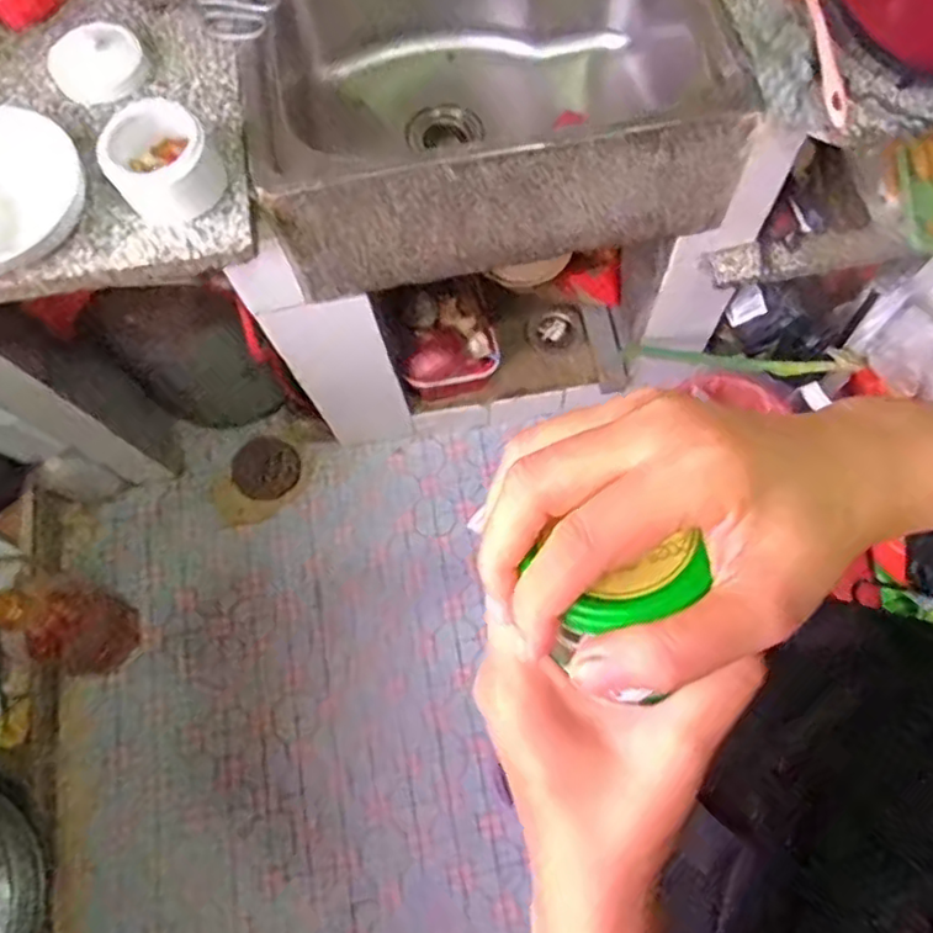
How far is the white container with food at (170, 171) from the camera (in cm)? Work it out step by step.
Edges: (120, 109), (205, 216)
True span ≈ 13.7 cm
Span in the image = sqrt((205 - 120)^2 + (216 - 109)^2) = 137 px
Focal length ≈ 770 px
Depth = focal length * true span / span in the image = 770 * 13.7 / 137 = 77.0 cm
